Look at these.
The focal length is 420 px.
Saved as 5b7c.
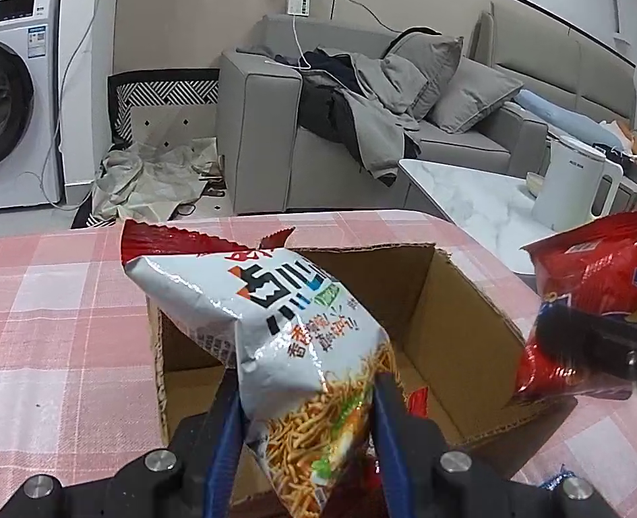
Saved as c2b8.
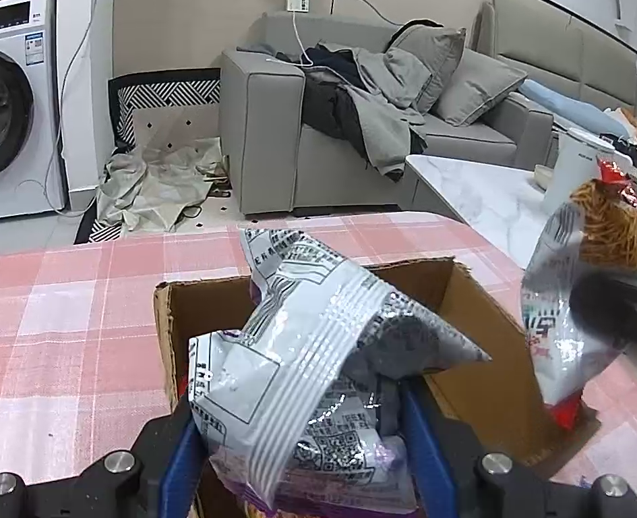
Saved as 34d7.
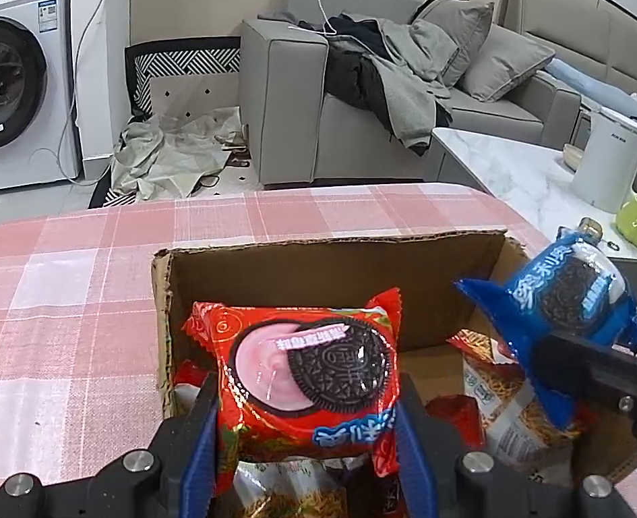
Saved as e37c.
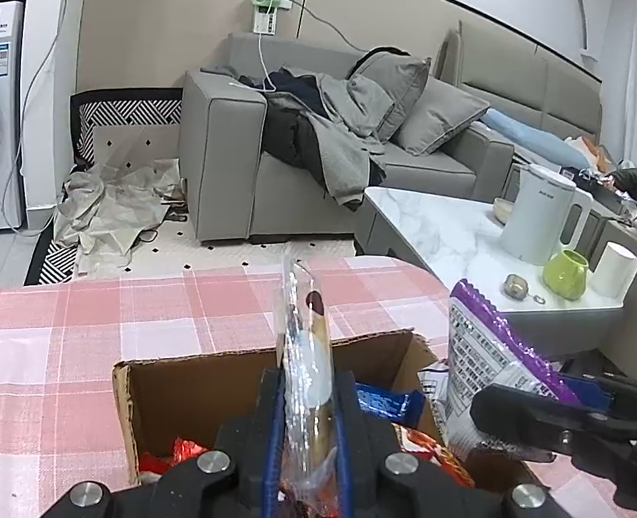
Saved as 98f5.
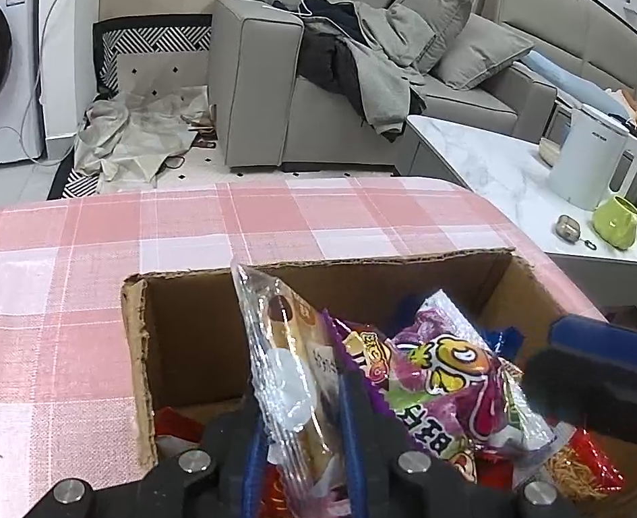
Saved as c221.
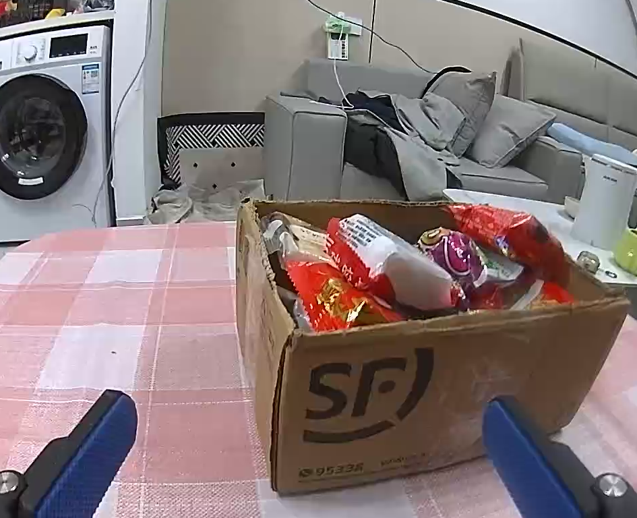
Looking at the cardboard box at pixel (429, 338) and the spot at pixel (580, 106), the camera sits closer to the cardboard box at pixel (429, 338).
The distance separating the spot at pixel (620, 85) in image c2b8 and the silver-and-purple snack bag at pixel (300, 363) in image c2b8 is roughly 4.052 meters.
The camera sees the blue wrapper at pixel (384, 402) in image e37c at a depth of 0.333 meters.
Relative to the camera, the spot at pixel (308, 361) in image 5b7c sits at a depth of 0.111 meters.
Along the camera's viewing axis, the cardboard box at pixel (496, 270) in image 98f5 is 0.263 meters out.
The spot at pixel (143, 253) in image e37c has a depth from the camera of 1.618 meters.
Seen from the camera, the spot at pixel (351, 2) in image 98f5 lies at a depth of 1.711 meters.
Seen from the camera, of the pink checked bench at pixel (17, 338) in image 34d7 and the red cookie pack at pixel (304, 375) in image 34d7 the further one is the pink checked bench.
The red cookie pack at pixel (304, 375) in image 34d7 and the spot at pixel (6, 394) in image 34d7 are 0.295 meters apart.
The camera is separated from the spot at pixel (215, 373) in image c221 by 0.320 meters.
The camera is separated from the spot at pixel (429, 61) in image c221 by 2.360 meters.
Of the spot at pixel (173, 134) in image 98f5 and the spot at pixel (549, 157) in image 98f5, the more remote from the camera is the spot at pixel (173, 134) in image 98f5.
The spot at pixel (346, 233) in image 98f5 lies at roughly 0.474 meters from the camera.
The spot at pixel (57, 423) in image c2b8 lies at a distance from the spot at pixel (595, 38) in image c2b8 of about 3.769 meters.
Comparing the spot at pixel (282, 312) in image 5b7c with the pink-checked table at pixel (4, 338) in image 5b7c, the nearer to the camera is the spot at pixel (282, 312) in image 5b7c.
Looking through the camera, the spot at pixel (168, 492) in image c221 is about 0.212 meters away.
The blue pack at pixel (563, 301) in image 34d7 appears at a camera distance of 0.159 meters.
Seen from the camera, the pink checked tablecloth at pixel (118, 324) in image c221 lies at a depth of 0.361 meters.
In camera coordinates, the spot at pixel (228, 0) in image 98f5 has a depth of 1.648 meters.
